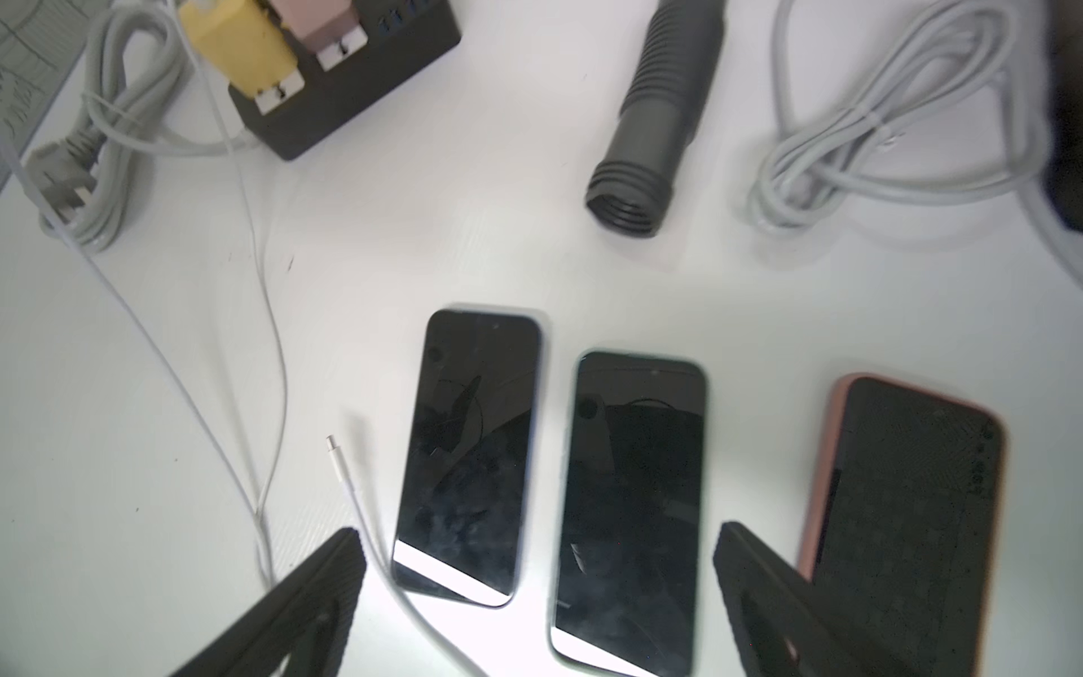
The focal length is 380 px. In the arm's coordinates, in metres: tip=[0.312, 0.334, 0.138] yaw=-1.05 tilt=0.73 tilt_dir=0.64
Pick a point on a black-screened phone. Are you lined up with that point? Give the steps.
Black-screened phone: pixel (460, 511)
Where the gripper would land if lowered vertically: (560, 490)
Offset right in the image ≈ -0.056 m
Offset up in the image ≈ -0.012 m
Image right, in the arm's axes = (cos(yaw), sin(yaw)) = (cos(-1.05), sin(-1.05)) = (0.498, -0.867)
Image up, in the arm's axes = (-sin(yaw), cos(yaw)) = (0.867, 0.498)
Move = offset right · image right + offset up · image up = -0.056 · (0.498, -0.867) + (-0.012) · (0.867, 0.498) = (-0.038, 0.043) m
Target = tip + move = (0.312, 0.334) + (-0.038, 0.043) = (0.274, 0.377) m
Distance to move = √((-0.038)² + 0.043²) = 0.057 m
Lined up (within 0.02 m)? 0.057 ≥ 0.02, so no
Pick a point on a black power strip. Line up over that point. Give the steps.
Black power strip: pixel (412, 29)
Where the gripper would land if lowered vertically: (560, 490)
Offset right in the image ≈ -0.101 m
Offset up in the image ≈ 0.285 m
Image right, in the arm's axes = (cos(yaw), sin(yaw)) = (cos(-1.05), sin(-1.05)) = (0.498, -0.867)
Image up, in the arm's axes = (-sin(yaw), cos(yaw)) = (0.867, 0.498)
Move = offset right · image right + offset up · image up = -0.101 · (0.498, -0.867) + 0.285 · (0.867, 0.498) = (0.197, 0.229) m
Target = tip + move = (0.312, 0.334) + (0.197, 0.229) = (0.509, 0.563) m
Distance to move = √(0.197² + 0.229²) = 0.302 m
Lined up already (within 0.02 m)? 0.302 ≥ 0.02, so no
